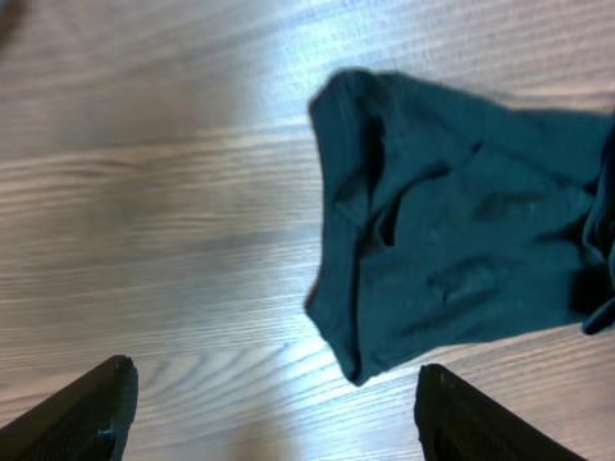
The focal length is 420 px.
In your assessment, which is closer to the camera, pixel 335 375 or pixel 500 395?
pixel 335 375

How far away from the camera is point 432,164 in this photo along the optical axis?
0.898 feet

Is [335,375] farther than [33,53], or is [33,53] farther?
[335,375]

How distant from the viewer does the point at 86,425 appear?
69 millimetres

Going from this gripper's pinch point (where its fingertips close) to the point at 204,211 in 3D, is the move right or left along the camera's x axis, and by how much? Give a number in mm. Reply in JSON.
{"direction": "left", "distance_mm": 63}

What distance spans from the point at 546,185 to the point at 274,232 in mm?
186

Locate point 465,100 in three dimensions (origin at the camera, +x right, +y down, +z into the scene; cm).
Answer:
(10.1, -8.4, 27.5)

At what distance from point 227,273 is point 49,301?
0.128 meters

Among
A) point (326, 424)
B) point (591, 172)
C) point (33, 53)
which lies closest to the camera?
point (33, 53)

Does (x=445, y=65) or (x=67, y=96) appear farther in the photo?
(x=445, y=65)

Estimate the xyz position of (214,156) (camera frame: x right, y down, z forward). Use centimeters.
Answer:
(-6.1, -4.8, 26.7)

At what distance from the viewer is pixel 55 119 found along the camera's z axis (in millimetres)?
247

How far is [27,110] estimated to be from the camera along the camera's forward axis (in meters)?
0.243

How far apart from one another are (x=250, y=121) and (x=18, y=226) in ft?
0.557

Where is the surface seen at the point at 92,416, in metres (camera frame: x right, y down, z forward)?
(-0.038, 0.033, 0.072)

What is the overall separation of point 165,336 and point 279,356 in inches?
3.46

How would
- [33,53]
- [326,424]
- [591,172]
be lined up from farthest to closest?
1. [326,424]
2. [591,172]
3. [33,53]

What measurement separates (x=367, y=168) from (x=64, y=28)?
7.90 inches

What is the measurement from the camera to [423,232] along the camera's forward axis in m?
0.275

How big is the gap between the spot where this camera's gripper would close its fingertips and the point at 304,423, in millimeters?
280

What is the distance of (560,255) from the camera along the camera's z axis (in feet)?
1.023

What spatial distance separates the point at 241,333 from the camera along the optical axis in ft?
1.019

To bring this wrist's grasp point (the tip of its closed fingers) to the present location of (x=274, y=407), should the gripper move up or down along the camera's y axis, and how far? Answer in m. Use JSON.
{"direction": "down", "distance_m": 0.111}

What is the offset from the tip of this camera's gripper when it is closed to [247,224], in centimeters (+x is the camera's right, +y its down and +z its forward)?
(-3.4, -3.8, 19.0)

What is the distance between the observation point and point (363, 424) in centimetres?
35.3

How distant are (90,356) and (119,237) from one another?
99 millimetres

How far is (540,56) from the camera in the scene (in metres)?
0.276
